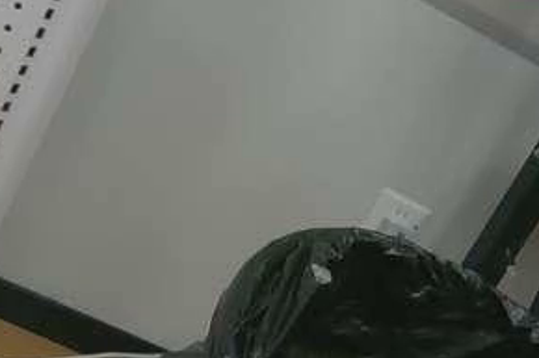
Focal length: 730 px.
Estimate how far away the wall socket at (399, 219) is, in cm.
111.0
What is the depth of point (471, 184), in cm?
110.1
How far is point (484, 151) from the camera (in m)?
1.089
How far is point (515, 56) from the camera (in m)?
1.052
